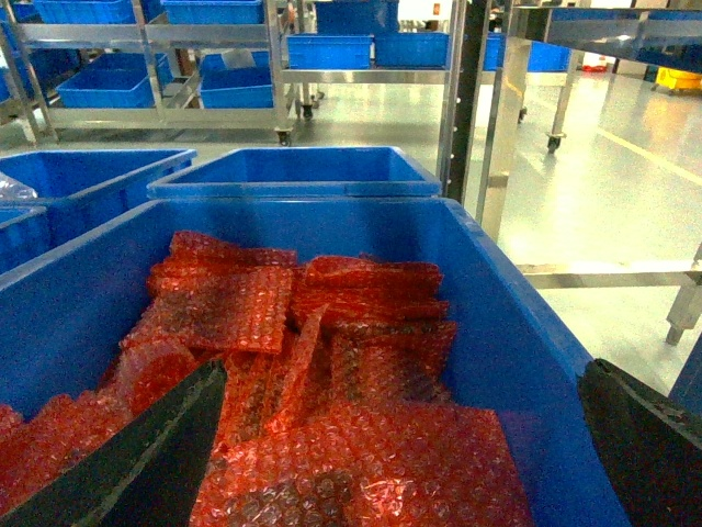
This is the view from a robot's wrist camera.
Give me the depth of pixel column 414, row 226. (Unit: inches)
approximately 20.3 in

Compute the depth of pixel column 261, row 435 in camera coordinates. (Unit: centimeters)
approximately 26.9 cm

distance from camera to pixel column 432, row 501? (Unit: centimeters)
approximately 21.1 cm

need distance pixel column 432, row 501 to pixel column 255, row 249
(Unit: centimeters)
approximately 33.8 cm

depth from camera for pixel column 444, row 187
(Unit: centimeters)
approximately 79.8 cm

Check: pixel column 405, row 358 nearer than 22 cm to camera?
no

